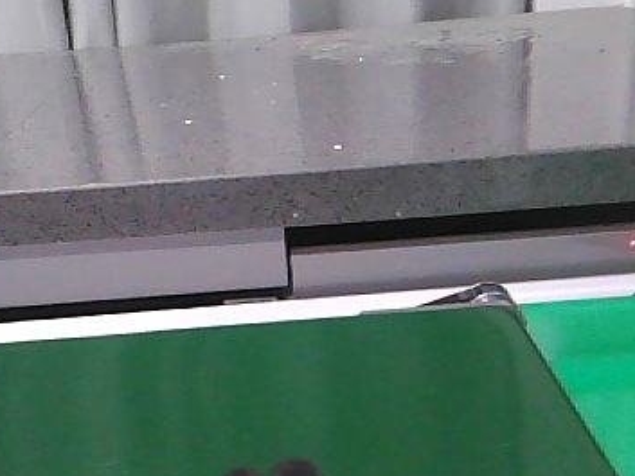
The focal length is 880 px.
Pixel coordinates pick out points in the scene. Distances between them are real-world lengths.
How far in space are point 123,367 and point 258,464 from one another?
102 millimetres

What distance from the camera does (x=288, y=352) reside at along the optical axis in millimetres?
404

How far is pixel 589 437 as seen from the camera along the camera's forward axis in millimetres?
332

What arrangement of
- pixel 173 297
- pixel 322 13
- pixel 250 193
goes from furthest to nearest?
1. pixel 322 13
2. pixel 173 297
3. pixel 250 193

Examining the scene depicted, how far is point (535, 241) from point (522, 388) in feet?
0.905

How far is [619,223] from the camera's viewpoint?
63.4 cm

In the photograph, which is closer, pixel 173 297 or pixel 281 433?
pixel 281 433

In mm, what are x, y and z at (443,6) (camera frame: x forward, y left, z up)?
(1222, -166, 308)

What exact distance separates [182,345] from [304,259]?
0.718ft

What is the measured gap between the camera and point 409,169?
585mm

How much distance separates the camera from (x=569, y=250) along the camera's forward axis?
2.073 feet

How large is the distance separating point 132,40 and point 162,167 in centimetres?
62.9

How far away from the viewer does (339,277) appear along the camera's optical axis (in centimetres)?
62.9

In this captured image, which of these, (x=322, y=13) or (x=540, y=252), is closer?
(x=540, y=252)

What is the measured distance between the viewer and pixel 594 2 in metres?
1.174

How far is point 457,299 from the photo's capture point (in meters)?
0.468

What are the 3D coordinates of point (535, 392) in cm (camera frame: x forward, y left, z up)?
(36.4, -8.8, -6.3)

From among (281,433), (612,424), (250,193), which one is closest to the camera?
(281,433)

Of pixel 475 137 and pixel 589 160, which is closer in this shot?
pixel 589 160

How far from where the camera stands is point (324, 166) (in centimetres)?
59.3

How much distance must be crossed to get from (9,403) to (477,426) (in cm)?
19.7

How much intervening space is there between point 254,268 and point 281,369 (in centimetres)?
23.3

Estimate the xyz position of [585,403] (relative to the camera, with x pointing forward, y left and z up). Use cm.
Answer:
(47.3, -14.0, -8.7)
